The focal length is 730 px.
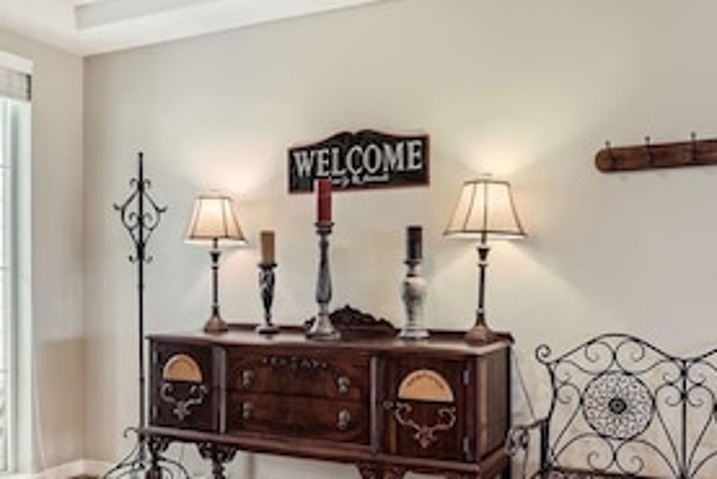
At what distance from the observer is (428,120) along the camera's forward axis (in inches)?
136

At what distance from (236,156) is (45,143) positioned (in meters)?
1.17

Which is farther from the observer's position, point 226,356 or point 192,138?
point 192,138

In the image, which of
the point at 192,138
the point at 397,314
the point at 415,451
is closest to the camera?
the point at 415,451

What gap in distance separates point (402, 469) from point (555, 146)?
4.98ft

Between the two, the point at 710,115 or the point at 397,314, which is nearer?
the point at 710,115

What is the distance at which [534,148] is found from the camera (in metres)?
3.20

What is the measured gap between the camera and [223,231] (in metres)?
3.68

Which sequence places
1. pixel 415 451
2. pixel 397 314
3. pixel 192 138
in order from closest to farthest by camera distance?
pixel 415 451
pixel 397 314
pixel 192 138

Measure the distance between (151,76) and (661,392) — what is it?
3.20m

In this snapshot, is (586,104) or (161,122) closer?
(586,104)

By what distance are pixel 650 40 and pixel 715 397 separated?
1459 millimetres

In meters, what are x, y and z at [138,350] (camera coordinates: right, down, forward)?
(-1.26, 0.66, 4.25)

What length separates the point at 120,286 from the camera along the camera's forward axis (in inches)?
171

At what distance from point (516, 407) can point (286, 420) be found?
1.01 meters

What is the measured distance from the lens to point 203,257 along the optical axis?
407 centimetres

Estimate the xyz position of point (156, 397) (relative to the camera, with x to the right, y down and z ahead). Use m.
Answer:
(-0.95, 0.76, 3.46)

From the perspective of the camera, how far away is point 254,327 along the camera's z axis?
378 cm

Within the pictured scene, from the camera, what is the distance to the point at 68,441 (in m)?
4.29

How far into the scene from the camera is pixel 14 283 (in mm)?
4151

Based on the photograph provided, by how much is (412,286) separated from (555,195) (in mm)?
730

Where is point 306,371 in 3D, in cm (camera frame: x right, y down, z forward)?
(-21, 57, 308)

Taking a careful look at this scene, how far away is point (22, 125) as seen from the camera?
424 centimetres
